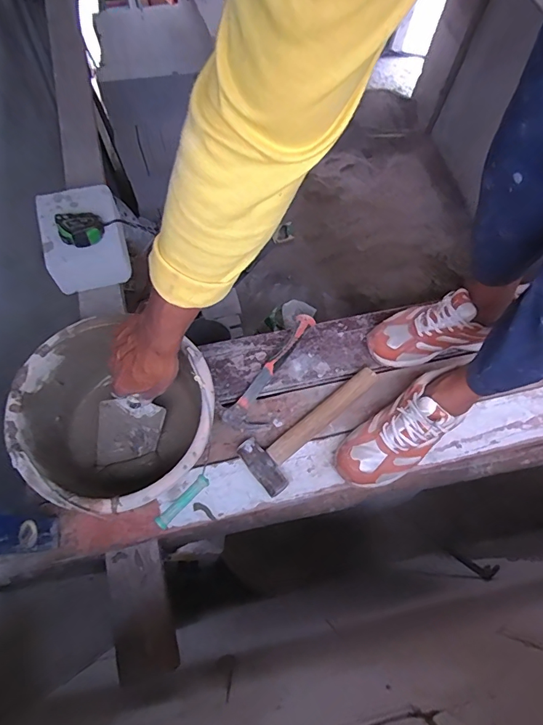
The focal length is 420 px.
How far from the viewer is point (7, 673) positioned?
0.708 meters

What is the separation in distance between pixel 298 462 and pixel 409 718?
381mm

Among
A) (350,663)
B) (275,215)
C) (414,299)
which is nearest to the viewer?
(275,215)

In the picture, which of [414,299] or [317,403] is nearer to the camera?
[317,403]

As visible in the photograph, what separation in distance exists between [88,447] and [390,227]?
7.147 feet

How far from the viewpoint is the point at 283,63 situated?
0.237 meters

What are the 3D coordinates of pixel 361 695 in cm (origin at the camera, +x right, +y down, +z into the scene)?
(10.9, 40.7, 51.9)

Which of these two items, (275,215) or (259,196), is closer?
(259,196)

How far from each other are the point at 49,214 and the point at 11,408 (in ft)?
1.640

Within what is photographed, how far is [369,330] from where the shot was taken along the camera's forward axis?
0.879 m

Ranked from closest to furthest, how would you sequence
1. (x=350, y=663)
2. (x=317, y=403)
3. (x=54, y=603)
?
(x=350, y=663)
(x=317, y=403)
(x=54, y=603)

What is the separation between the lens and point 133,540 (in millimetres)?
710

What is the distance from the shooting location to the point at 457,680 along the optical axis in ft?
1.646

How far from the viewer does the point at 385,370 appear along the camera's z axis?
84.2cm

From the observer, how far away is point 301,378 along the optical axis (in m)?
0.827

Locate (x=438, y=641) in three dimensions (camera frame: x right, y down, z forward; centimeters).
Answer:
(25.4, 42.4, 64.6)

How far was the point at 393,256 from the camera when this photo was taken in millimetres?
2341

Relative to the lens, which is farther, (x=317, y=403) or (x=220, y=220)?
(x=317, y=403)

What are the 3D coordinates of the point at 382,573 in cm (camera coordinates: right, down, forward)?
(44.4, 84.3, 169.6)

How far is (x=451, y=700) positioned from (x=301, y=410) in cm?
45.6

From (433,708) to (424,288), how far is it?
6.619ft

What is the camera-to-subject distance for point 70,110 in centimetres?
120.1

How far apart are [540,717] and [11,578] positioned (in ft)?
2.647
